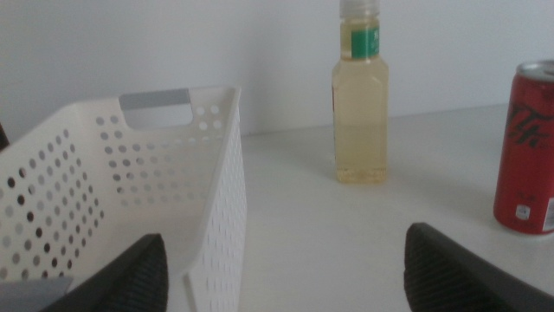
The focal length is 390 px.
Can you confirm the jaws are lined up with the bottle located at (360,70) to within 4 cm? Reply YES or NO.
NO
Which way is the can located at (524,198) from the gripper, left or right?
right
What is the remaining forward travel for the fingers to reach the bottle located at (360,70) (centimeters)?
29.4 cm
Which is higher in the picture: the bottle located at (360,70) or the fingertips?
the bottle located at (360,70)
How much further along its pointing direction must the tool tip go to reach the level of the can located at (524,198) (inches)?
7.6 in
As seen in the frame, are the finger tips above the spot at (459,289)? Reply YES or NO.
YES
